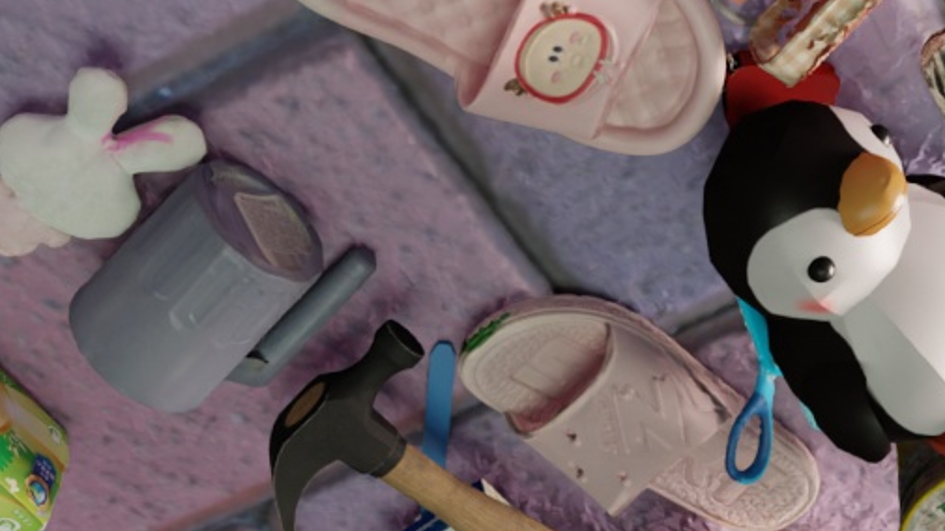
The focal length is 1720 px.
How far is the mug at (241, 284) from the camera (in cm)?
87.2
